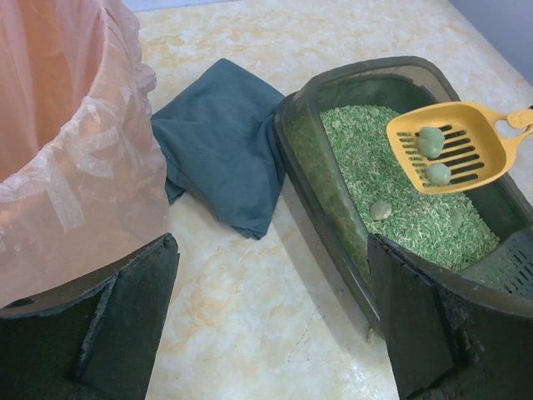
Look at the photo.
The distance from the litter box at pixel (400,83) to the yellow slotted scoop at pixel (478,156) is 172 mm.
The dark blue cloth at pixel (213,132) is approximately 174 mm in width.
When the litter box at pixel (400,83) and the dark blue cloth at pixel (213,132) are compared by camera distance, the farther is the litter box.
